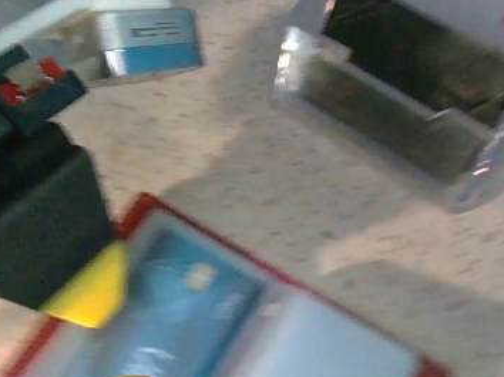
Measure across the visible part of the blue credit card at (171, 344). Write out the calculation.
Physical span ≈ 4.6 cm
Edges: (119, 313), (213, 369)
Span in the image = sqrt((213 - 119)^2 + (369 - 313)^2) = 109 px
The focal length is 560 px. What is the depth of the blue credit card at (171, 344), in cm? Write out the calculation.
Distance from the camera = focal length * physical span / span in the image = 560 * 4.6 / 109 = 23.6 cm
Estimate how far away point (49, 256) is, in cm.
18.3
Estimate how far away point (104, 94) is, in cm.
27.8
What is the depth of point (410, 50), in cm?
23.5
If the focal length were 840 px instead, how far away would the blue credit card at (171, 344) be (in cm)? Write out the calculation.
Distance from the camera = focal length * physical span / span in the image = 840 * 4.6 / 109 = 35.4 cm
